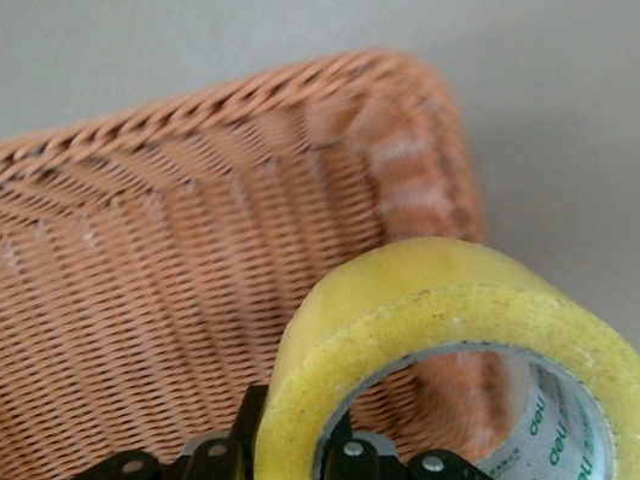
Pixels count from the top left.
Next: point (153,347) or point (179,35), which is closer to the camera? point (179,35)
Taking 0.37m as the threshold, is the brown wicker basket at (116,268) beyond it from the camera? no
